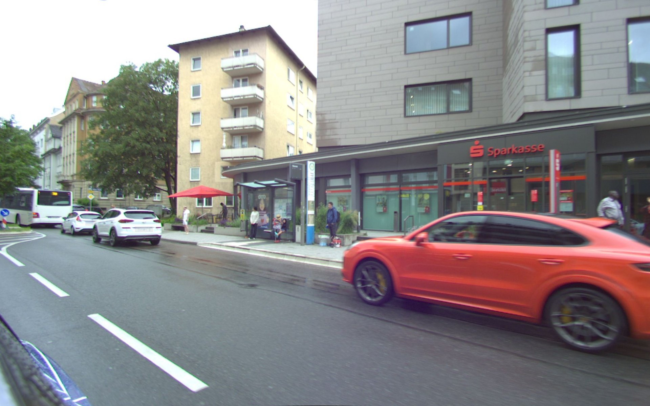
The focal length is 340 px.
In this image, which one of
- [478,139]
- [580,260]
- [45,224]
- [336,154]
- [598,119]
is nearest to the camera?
[580,260]

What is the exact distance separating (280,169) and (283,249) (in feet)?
35.0

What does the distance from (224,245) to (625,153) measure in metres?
14.9

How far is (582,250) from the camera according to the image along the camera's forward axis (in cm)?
399

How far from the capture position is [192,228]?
22.0 m

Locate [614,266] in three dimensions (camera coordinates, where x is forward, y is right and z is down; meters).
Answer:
(3.73, 3.26, 0.70)

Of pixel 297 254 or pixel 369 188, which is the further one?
pixel 369 188

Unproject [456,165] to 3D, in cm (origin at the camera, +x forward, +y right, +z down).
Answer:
(1484, 598, -156)

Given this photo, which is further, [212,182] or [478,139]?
[212,182]

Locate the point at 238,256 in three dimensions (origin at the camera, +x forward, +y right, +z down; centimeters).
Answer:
(1194, -289, 188)

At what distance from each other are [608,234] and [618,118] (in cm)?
955

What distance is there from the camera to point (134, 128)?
33.7m

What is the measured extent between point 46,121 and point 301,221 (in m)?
82.8

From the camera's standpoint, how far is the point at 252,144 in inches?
1247

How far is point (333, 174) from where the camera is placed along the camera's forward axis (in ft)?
64.3

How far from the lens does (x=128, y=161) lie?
34287mm

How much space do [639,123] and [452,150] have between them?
5.80 metres

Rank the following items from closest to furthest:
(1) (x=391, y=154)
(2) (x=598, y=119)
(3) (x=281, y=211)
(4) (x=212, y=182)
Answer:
(2) (x=598, y=119), (3) (x=281, y=211), (1) (x=391, y=154), (4) (x=212, y=182)

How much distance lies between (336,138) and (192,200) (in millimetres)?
19542

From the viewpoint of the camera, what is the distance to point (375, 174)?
1792 cm

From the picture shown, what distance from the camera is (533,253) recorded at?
426 centimetres

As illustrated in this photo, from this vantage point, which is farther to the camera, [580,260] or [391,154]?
[391,154]

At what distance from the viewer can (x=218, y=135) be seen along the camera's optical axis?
32.9 metres
